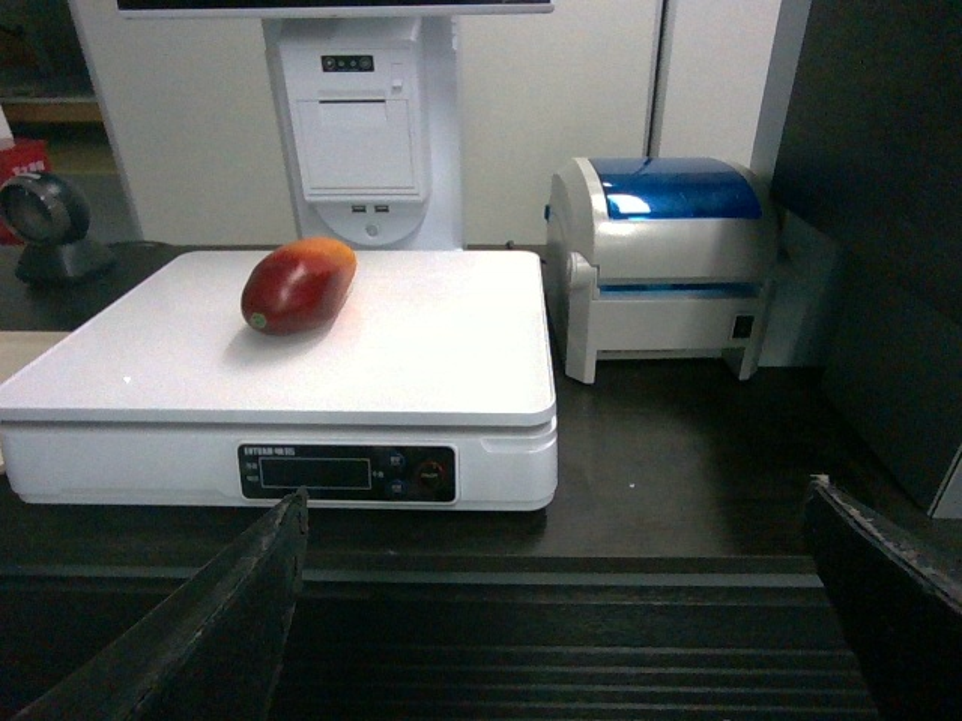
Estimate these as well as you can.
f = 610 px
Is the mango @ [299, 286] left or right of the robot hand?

left

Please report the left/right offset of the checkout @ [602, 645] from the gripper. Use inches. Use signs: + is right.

2.4

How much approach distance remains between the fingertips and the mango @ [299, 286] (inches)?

11.9

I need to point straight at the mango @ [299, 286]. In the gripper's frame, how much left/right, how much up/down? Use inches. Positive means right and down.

-5.6, 3.3

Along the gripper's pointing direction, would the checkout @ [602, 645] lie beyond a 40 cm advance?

Nope.

